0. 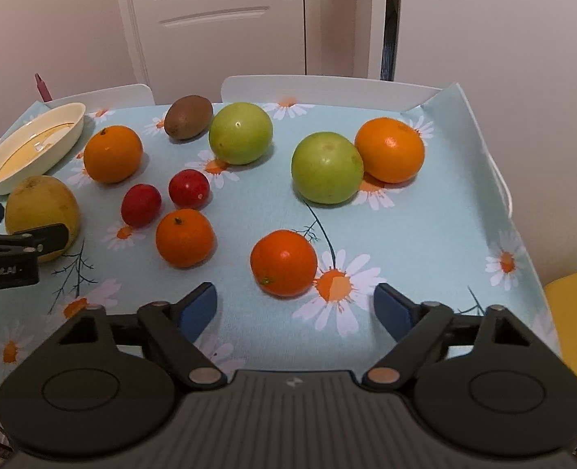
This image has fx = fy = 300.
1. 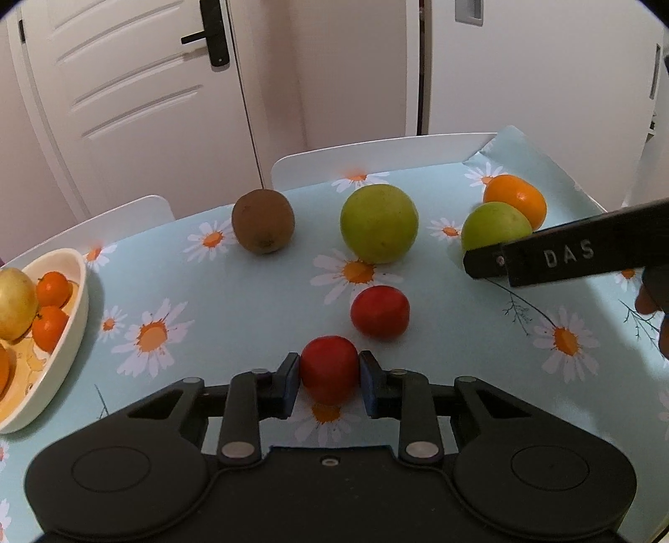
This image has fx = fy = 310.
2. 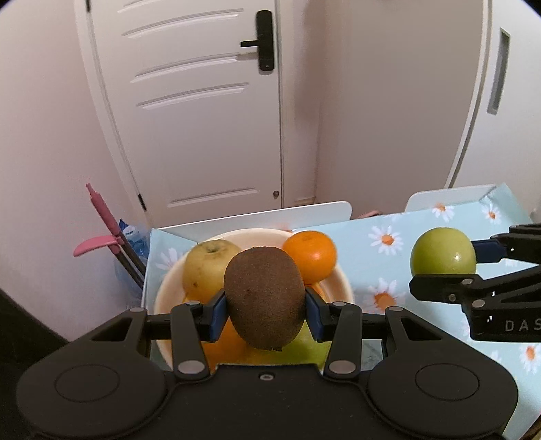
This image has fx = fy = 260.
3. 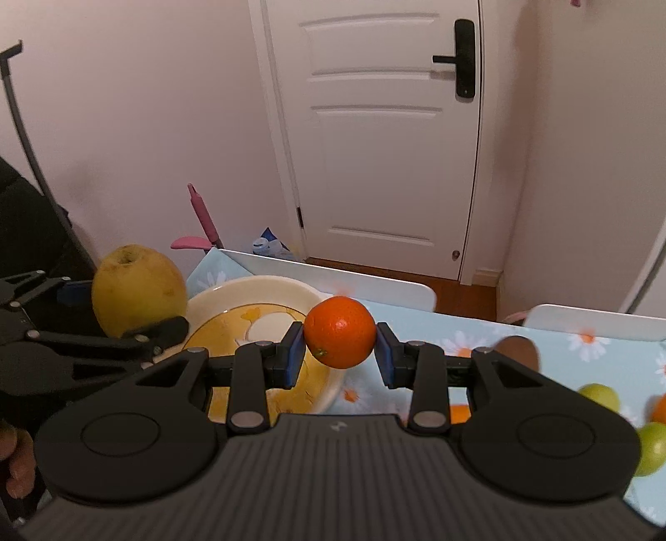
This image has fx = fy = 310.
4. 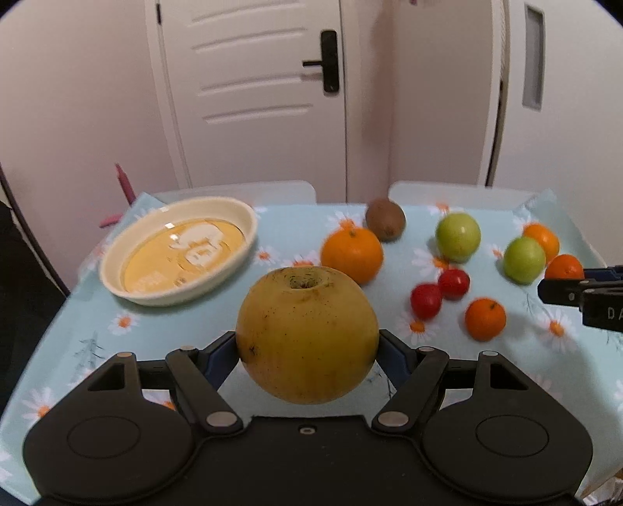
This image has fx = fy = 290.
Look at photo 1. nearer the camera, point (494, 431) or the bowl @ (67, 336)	point (494, 431)
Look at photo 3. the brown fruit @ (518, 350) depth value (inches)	9.2
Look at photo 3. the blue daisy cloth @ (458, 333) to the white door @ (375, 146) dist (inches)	37.9
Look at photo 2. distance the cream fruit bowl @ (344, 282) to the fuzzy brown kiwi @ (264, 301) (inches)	6.0
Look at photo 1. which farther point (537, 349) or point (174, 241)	point (174, 241)
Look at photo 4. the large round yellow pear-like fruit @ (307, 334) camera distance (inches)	4.5
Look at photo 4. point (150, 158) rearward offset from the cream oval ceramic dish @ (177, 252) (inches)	28.2
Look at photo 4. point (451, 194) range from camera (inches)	15.2
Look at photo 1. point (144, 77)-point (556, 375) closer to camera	point (556, 375)
